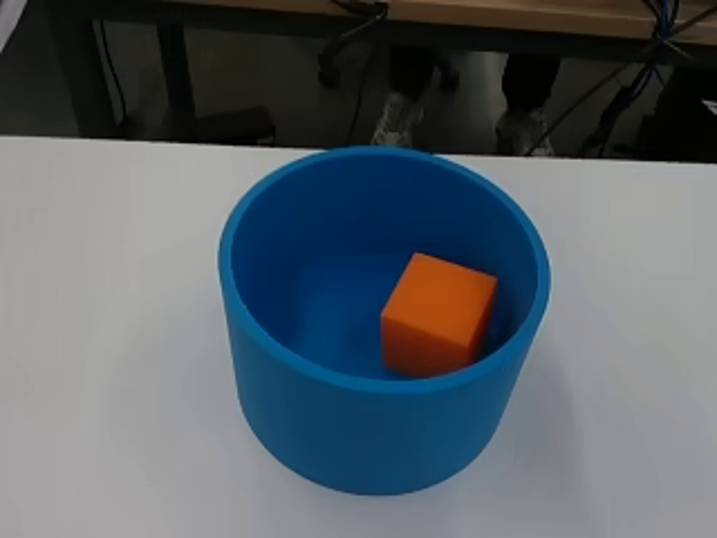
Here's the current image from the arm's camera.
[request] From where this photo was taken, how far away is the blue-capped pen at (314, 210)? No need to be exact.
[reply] The camera can't see the blue-capped pen from here.
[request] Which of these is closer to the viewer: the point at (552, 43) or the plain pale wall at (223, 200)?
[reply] I don't see the plain pale wall anywhere in the frame.
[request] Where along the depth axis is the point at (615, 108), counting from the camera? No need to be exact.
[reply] Approx. 1.06 meters.
